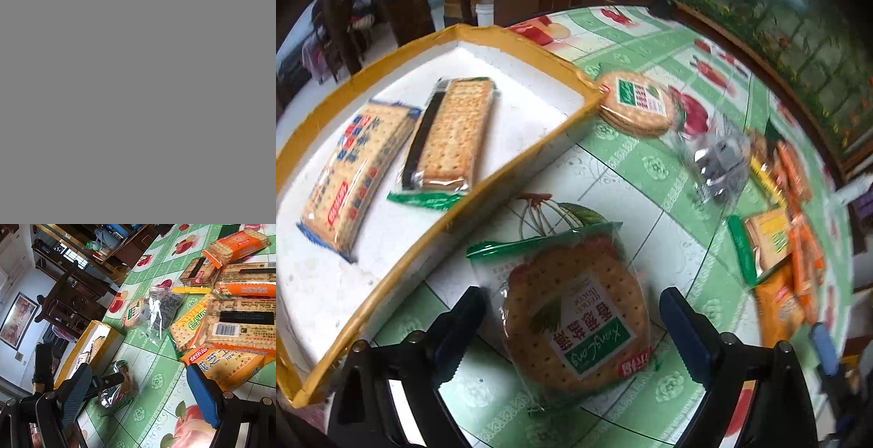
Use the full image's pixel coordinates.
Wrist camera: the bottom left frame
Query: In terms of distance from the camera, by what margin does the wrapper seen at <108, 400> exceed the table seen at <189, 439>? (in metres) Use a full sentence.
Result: Relative to the camera, the wrapper seen at <108, 400> is deeper than the table seen at <189, 439> by 0.113 meters.
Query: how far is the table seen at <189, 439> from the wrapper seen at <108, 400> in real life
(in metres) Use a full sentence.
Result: Measured point to point, the wrapper seen at <108, 400> and the table seen at <189, 439> are 0.155 meters apart.
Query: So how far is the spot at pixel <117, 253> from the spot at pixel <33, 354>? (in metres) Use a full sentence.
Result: As the crow flies, the spot at pixel <117, 253> to the spot at pixel <33, 354> is 4.341 meters.
